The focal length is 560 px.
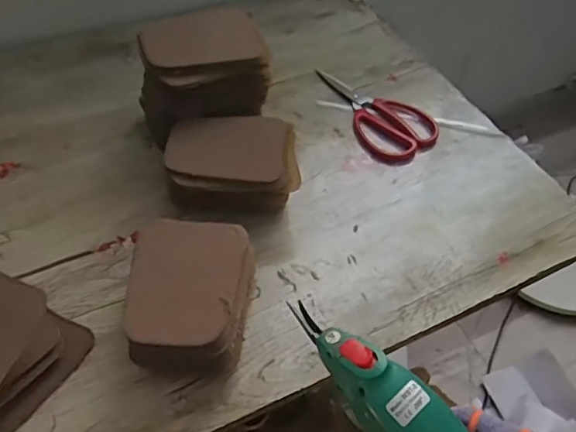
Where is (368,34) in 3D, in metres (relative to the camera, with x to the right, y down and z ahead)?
(0.124, -0.281, 0.860)

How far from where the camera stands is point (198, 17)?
601 mm

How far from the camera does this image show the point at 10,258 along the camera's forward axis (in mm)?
561

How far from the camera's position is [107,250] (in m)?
0.572

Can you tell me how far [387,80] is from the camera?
30.96 inches

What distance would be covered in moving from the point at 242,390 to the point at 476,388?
0.731 meters

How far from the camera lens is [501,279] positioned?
576mm

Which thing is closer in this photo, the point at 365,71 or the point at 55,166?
the point at 55,166

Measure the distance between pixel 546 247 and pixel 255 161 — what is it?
0.328 meters

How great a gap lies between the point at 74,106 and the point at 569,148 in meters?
1.452

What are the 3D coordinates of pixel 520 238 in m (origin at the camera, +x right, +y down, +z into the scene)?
(0.256, 0.024, 0.612)

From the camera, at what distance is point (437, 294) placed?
55.8 centimetres

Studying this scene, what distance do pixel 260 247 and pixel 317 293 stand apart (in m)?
0.082

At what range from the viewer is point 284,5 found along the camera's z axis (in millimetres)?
906

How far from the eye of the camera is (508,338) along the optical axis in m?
1.174

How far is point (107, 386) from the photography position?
47.4 cm

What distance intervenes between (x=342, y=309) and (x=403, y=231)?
0.124 meters

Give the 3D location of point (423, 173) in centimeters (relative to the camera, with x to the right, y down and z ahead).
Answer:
(16.3, -5.2, 66.8)

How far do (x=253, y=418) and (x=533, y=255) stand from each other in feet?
1.124

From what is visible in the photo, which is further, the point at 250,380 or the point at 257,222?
the point at 257,222

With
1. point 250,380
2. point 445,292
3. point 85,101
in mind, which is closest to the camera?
point 250,380

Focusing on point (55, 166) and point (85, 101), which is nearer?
point (55, 166)

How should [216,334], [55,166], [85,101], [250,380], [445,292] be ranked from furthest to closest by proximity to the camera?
[85,101] > [55,166] > [445,292] > [250,380] > [216,334]
